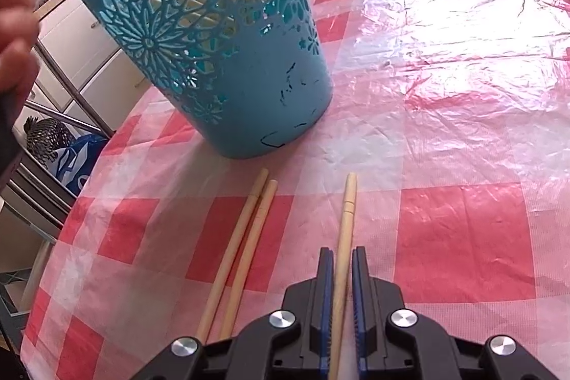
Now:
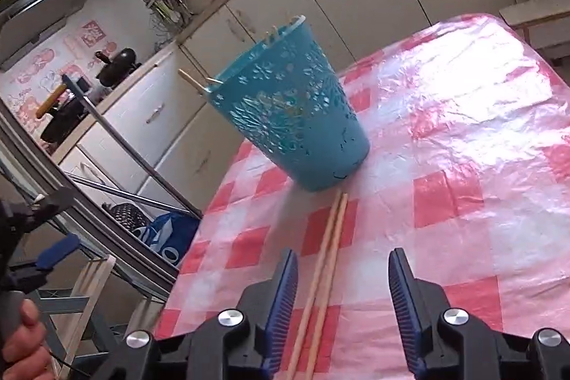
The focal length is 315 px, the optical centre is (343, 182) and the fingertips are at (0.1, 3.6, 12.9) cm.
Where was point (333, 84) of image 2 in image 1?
out of view
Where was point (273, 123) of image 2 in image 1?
[165, 36]
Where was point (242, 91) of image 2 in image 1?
out of view
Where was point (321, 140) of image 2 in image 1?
[250, 77]
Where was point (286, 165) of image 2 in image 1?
[186, 110]
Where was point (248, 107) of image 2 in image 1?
[121, 4]
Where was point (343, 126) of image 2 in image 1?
[292, 58]
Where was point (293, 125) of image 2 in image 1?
[199, 44]
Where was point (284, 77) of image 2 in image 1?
out of view
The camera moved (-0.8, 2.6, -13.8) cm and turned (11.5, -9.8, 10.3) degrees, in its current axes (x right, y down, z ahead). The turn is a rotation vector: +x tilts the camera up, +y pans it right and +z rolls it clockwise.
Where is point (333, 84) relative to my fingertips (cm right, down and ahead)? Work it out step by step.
Match in image 1: out of view, so can't triangulate
Estimated depth: about 30.2 cm
Right of the camera: about -1.1 cm
Down from the camera: about -9.7 cm
From the fingertips = (right, down, depth) - fingertips = (-1.1, -9.7, 30.2) - (0.1, 3.6, 12.9) = (-1.2, -13.3, 17.3) cm
If I closed now, would that point be between the fingertips? no
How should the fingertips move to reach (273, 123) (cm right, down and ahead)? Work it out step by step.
Match in image 1: (165, 36)
Lens distortion: too large to triangulate
Estimated depth: about 28.2 cm
Right of the camera: about -6.5 cm
Down from the camera: about -5.4 cm
From the fingertips = (right, down, depth) - fingertips = (-6.5, -5.4, 28.2) - (0.1, 3.6, 12.9) = (-6.6, -9.0, 15.3) cm
If I closed now, would that point be between the fingertips? no
